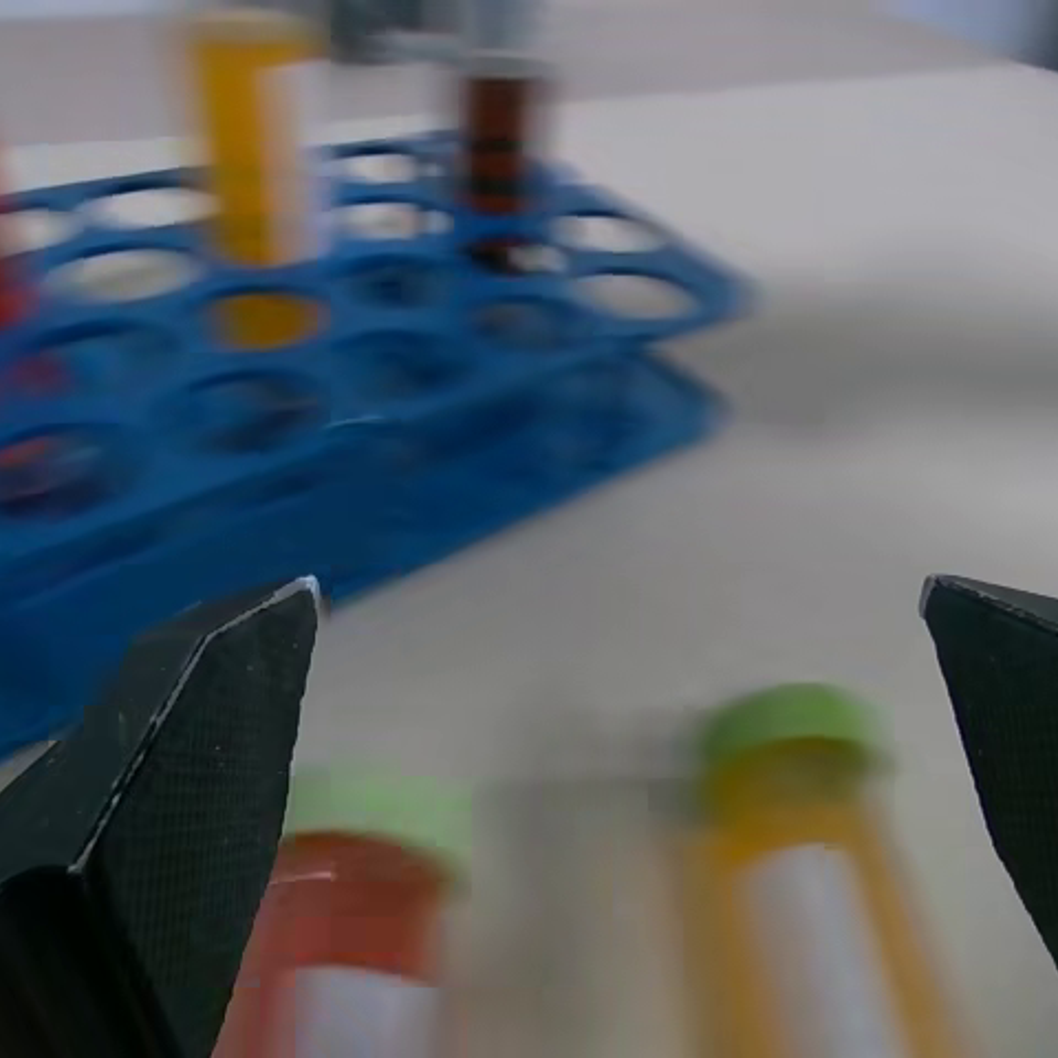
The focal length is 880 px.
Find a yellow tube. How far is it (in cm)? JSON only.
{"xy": [814, 957], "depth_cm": 12.7}
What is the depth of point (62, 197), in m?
0.23
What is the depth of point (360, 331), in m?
0.19
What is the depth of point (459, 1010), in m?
0.13
